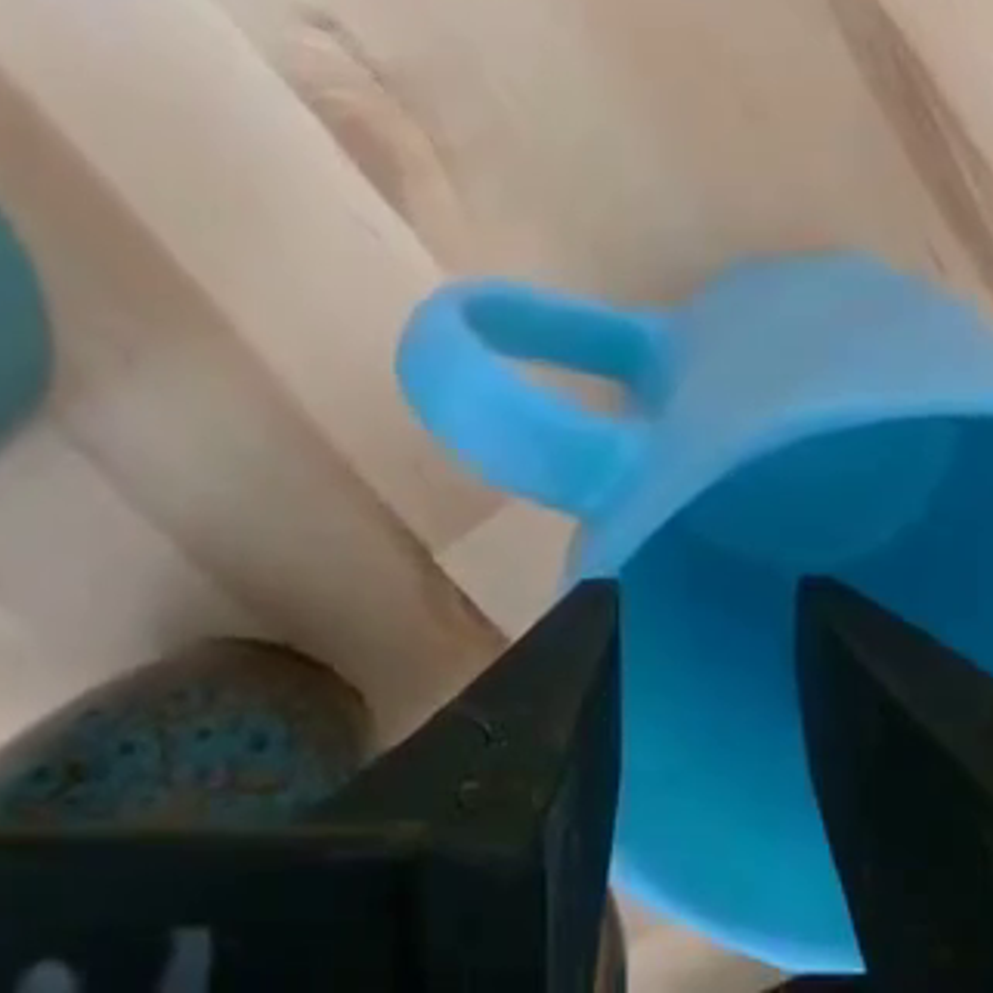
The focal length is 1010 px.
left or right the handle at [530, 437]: left
